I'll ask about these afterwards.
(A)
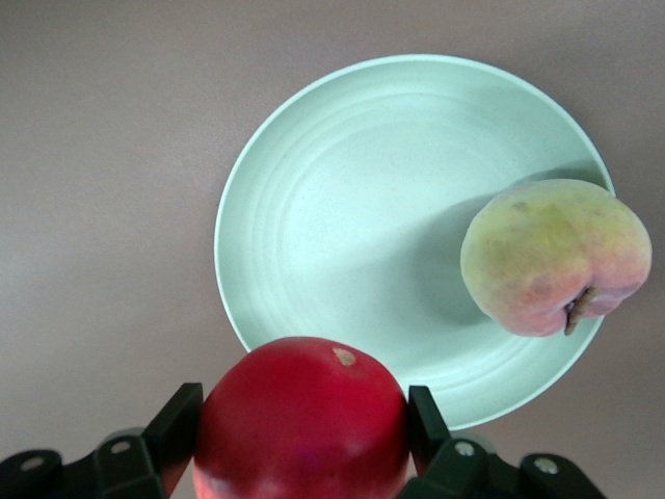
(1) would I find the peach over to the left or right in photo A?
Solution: right
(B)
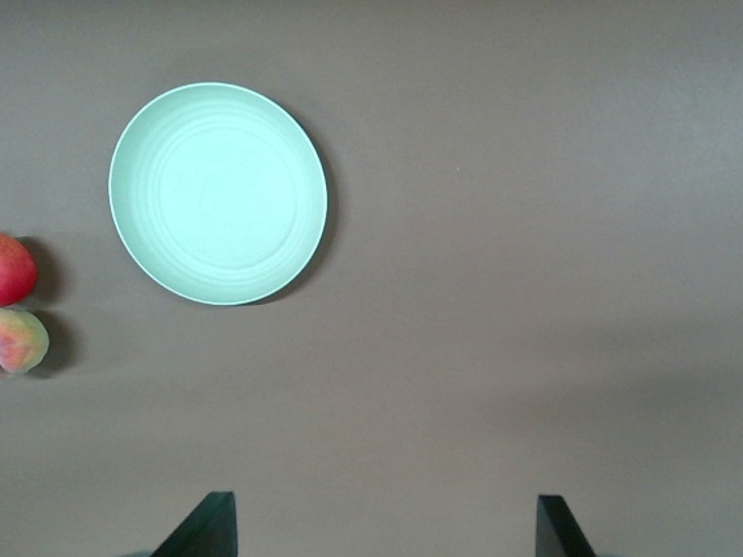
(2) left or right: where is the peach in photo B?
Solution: left
